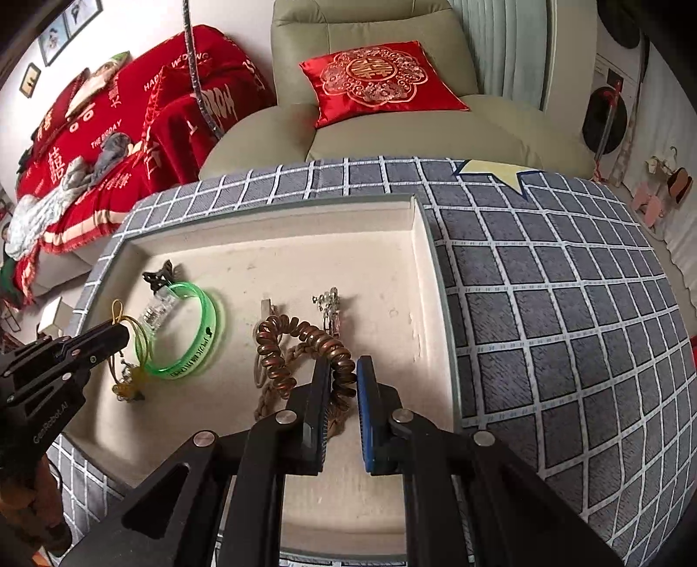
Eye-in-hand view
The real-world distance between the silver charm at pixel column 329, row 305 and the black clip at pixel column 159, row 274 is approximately 15.3cm.
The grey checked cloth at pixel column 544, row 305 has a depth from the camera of 15.2cm.
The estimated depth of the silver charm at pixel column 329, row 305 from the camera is 16.0cm.
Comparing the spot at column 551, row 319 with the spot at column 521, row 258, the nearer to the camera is the spot at column 551, row 319.
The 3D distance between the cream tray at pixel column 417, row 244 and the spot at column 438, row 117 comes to 54.6cm.
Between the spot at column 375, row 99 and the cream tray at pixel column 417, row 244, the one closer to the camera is the cream tray at pixel column 417, row 244.
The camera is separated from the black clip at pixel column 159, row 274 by 19.0cm.
